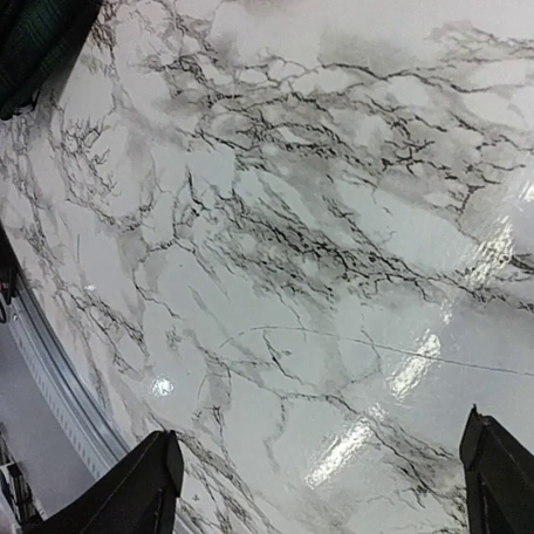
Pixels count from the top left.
wrist-cam end effector alignment to the plaid cloth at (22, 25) = Left: 28.5 centimetres, up: 16.3 centimetres.
the plaid cloth offset from the jaw tips along pointing direction = 29.9 centimetres.
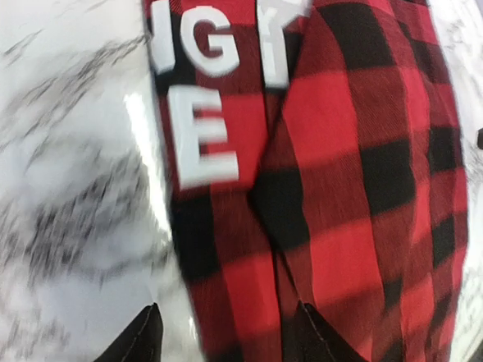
wrist-cam end effector alignment to the red-and-black checked shirt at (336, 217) = Right: 5.3 centimetres, up: 1.6 centimetres.
the red-and-black checked shirt offset from the jaw tips along pointing direction = 4.5 centimetres.
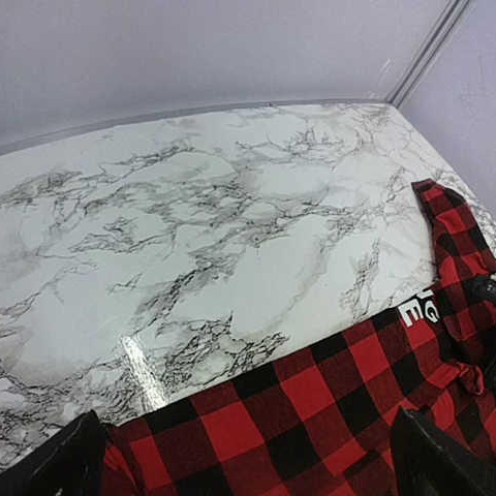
the plaid cloth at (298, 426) offset from the jaw tips along pointing direction = 11.8 centimetres.
